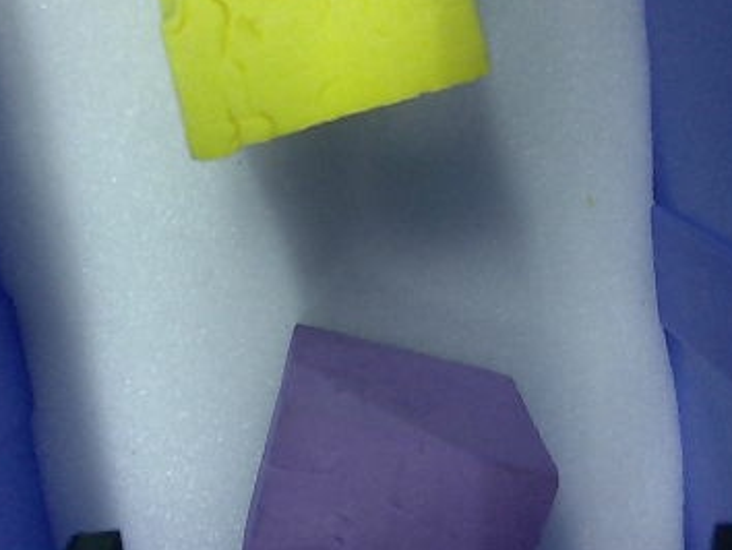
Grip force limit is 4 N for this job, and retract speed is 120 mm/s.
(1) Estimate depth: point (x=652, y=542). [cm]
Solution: 26.8 cm
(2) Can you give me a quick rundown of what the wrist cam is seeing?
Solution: The camera is looking at a white padded surface with blue material along the left and right sides. A yellow block is partly cut off at the top, and a purple block with angled faces is partly cut off at the bottom. Small dark parts, probably the gripper's tips, show in the two lower corners.
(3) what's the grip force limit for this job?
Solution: The grip force limit is 4 N.
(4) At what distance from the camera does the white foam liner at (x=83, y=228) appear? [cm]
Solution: 24.2 cm
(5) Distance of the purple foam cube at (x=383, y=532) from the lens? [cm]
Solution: 20.2 cm
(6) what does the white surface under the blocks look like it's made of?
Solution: Soft white foam
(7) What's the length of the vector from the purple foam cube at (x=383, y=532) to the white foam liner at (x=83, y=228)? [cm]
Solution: 10.7 cm
